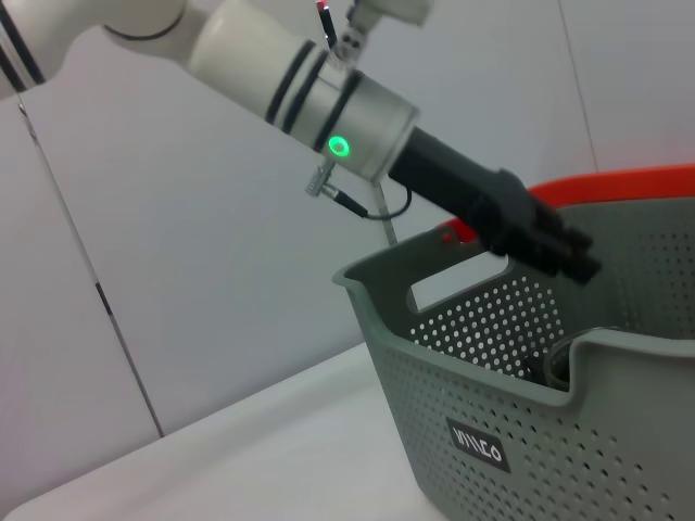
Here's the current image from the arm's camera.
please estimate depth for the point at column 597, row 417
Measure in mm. 287 millimetres.
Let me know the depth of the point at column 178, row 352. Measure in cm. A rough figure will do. I'd say 88 centimetres.
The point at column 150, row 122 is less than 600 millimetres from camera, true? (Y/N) N
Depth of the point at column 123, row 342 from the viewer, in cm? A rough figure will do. About 86 centimetres from the camera.
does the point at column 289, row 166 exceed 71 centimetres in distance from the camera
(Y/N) Y
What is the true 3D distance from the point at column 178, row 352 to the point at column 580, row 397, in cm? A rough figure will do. ~69 centimetres
